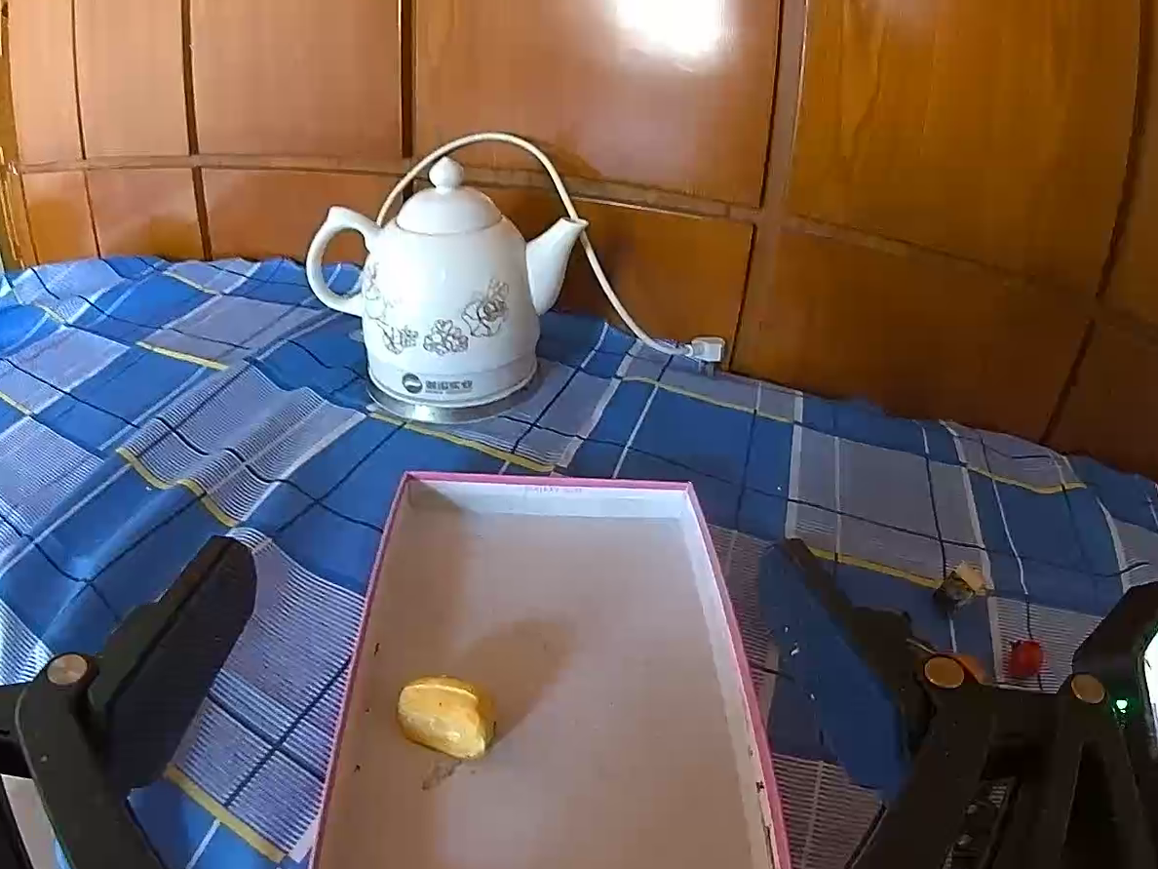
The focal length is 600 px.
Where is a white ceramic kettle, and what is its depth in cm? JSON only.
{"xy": [451, 294], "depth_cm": 44.6}
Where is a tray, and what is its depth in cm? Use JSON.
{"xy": [619, 812], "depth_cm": 21.0}
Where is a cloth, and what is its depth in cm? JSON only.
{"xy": [99, 416], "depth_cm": 47.5}
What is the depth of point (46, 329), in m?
0.632
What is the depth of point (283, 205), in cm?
74.4
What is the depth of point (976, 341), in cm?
46.1
